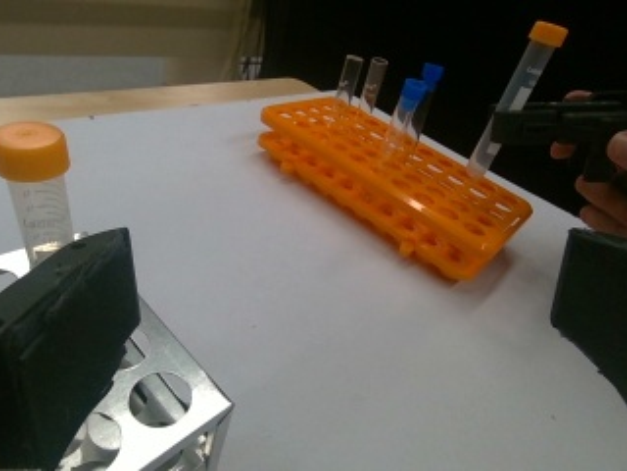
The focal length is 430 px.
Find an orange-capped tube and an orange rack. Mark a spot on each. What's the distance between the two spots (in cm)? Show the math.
Orange-capped tube: at (26, 144), depth ≈ 12.6 cm
Orange rack: at (451, 216), depth ≈ 33.5 cm
Gap in the image plane ≈ 20.2 cm
Depth gap = 33.5 - 12.6 = 20.9 cm
Straight-line distance = sqrt(gap in the image plane^2 + depth gap^2) = sqrt(20.2^2 + 20.9^2) = 29.1 cm
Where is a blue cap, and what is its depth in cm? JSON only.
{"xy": [434, 71], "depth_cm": 35.7}
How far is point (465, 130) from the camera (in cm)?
115.9
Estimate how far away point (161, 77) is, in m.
1.776
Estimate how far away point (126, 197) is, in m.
0.325
